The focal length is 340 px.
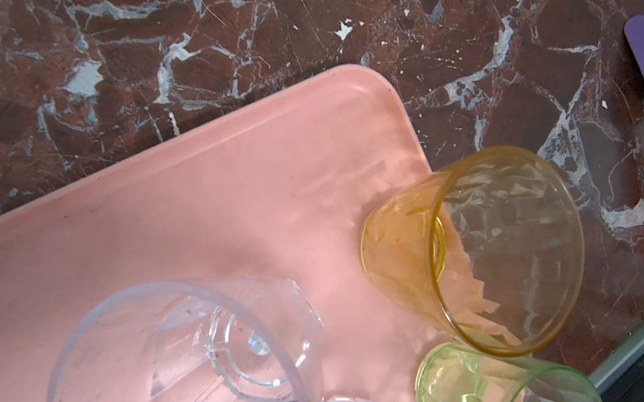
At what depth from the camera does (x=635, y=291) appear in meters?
0.30

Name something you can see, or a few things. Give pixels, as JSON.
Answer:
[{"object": "clear faceted tumbler", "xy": [175, 381]}]

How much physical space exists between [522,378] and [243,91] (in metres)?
0.21

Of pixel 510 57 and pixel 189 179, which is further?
pixel 510 57

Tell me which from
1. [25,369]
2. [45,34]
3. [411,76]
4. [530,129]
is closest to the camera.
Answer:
[25,369]

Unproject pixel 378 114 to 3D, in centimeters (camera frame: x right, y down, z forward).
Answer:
(3.8, -5.3, 23.4)

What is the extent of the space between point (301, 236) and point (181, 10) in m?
0.14

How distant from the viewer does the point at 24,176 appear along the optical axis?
0.17 metres

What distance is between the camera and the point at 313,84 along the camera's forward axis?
212 millimetres

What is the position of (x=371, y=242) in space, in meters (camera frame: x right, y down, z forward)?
(0.028, 0.023, 0.196)

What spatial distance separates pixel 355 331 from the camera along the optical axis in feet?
0.70

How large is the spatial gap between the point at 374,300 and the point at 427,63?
0.16 m

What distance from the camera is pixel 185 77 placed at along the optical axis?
203mm

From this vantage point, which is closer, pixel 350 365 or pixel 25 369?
pixel 25 369

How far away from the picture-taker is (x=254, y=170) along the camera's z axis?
205 millimetres

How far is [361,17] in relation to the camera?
0.24 metres

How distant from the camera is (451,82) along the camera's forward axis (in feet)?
0.85

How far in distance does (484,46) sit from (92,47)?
26.4cm
